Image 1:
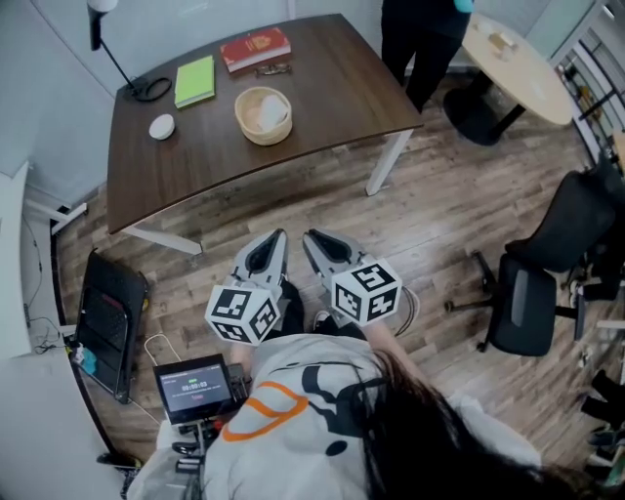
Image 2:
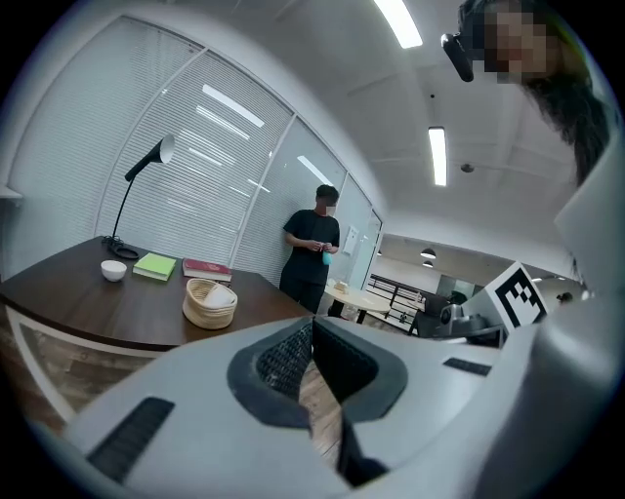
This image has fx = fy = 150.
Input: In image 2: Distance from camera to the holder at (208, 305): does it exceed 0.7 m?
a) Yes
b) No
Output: b
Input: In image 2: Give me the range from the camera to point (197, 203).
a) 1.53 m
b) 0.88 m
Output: b
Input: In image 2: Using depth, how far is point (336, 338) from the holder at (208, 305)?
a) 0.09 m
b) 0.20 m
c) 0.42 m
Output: c
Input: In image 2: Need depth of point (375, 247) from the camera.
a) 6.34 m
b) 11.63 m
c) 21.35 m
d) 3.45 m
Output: d
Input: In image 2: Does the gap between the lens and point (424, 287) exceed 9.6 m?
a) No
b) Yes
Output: a
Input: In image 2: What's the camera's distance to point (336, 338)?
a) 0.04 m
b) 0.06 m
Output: b
